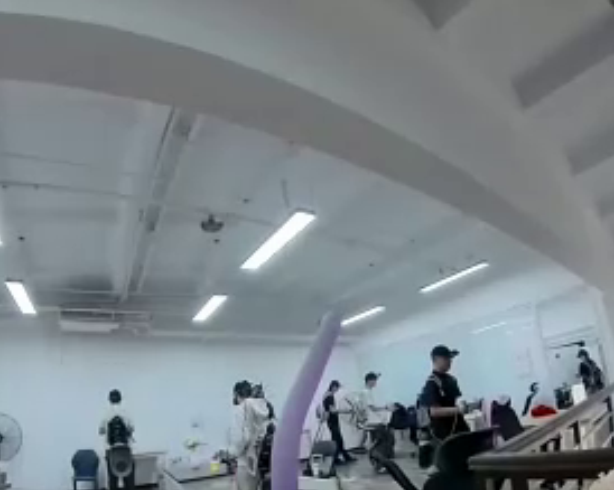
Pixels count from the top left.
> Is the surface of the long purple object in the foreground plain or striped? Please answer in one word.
Plain
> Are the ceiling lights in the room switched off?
No, they are lit.
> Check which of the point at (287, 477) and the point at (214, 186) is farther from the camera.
the point at (214, 186)
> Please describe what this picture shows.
The picture shows a white-walled room in which several people, many wearing dark caps, stand near tables and chairs beneath bright ceiling lights, with a long purple object in the foreground.
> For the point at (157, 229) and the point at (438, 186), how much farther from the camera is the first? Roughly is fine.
~2.4 m
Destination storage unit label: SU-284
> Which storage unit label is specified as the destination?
The specified destination label is SU-284.
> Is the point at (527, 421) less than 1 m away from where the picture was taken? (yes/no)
no
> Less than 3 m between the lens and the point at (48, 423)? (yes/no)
no
